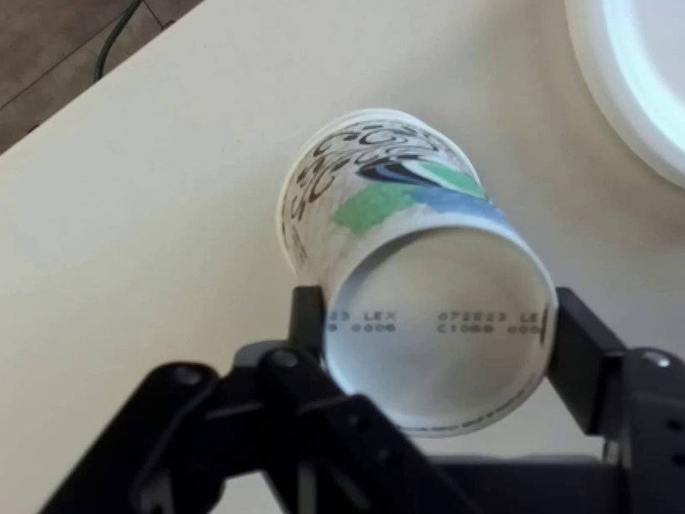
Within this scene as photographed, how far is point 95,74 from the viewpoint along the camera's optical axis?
3.742ft

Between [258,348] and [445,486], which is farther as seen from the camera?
[258,348]

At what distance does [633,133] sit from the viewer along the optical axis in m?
0.273

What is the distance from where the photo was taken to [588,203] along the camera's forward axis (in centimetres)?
30.3

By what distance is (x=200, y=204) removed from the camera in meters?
0.296

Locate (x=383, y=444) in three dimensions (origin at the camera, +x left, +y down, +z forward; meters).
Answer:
(-0.006, 0.028, 0.091)

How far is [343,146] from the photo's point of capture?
22.5 cm

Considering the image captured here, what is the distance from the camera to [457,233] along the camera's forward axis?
0.154 metres

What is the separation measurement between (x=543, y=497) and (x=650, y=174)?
25.2cm

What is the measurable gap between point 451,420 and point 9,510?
0.300 metres

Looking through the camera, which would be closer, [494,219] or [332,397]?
[332,397]

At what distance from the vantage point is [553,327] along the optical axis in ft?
0.515

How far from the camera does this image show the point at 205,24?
0.274 m

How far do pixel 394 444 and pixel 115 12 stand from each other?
1.209 m

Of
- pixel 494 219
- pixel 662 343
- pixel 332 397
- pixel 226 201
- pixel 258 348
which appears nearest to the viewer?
pixel 332 397

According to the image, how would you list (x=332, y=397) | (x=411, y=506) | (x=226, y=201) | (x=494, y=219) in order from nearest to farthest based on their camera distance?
(x=411, y=506) < (x=332, y=397) < (x=494, y=219) < (x=226, y=201)

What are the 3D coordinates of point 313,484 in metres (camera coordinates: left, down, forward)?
(0.005, 0.038, 0.101)

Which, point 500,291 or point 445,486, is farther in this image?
point 500,291

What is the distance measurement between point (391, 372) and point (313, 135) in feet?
0.506

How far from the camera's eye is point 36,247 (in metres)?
0.299

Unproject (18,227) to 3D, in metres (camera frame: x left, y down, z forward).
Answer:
(0.161, -0.015, 0.297)

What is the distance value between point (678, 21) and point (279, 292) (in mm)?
220
